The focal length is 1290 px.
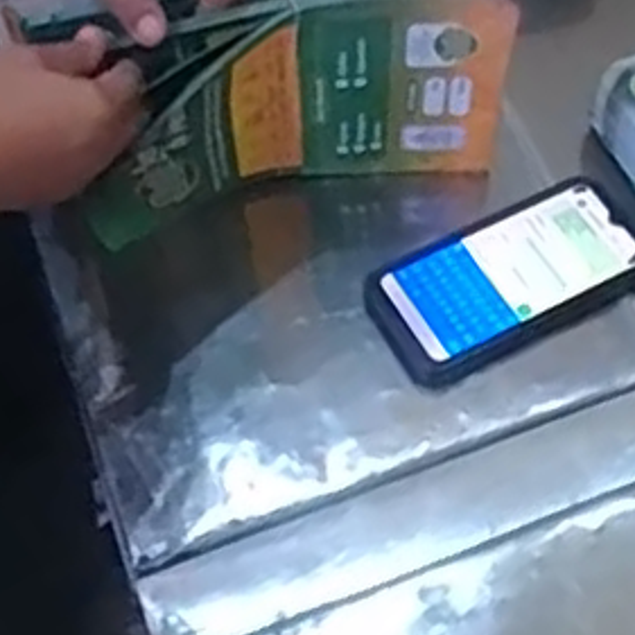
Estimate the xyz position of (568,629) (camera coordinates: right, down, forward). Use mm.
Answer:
(107, 133, 547)

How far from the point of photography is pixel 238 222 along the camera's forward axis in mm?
820

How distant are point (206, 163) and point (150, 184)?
3.4 centimetres

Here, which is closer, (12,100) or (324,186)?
(12,100)

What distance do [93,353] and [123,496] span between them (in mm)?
88

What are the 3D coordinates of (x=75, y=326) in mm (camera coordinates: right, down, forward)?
(-134, 5, 721)

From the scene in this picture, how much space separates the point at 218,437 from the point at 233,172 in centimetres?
16.3

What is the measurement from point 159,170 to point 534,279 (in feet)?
0.718

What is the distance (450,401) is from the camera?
2.304ft

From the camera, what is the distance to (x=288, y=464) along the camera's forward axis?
0.684 m

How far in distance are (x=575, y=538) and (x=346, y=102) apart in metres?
0.284

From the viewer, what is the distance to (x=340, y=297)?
73.9cm

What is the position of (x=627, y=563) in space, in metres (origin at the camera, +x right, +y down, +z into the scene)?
(0.135, 0.108, 0.558)

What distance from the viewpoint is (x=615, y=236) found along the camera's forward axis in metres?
0.739

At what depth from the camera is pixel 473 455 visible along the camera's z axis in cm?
68.5

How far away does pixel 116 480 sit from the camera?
68.3 centimetres

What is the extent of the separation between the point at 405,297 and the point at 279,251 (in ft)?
0.400

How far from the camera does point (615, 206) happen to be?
755 mm

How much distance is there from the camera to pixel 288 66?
694 mm
